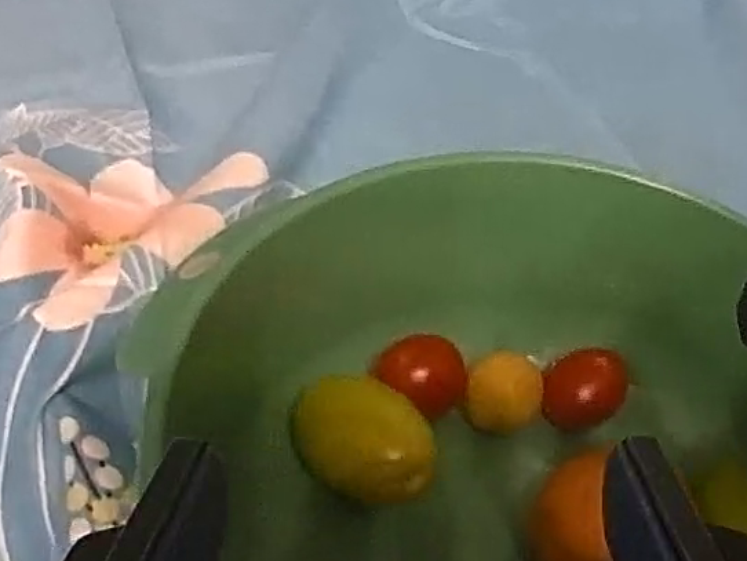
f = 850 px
**Question:** How far away from the viewer does the yellow fruit near <500, 382> sit? No need to be exact. Say it as you would aloud.
**Answer:** Twenty-six centimetres.

**Question:** How far away from the viewer does the red tomato near <425, 370> sit? No need to be exact. Say it as you would aloud.
**Answer:** Twenty-six centimetres.

**Question:** How far away from the viewer does the green fruit near <363, 437> sit? No need to be exact. Say it as you would aloud.
**Answer:** Twenty-three centimetres.

**Question:** How far away from the viewer does the green bowl near <485, 251> sit? No need to be exact. Say it as you would aloud.
**Answer:** Twenty-seven centimetres.

**Question:** Does the green fruit near <363, 437> have a width larger than 10 centimetres?
**Answer:** No.

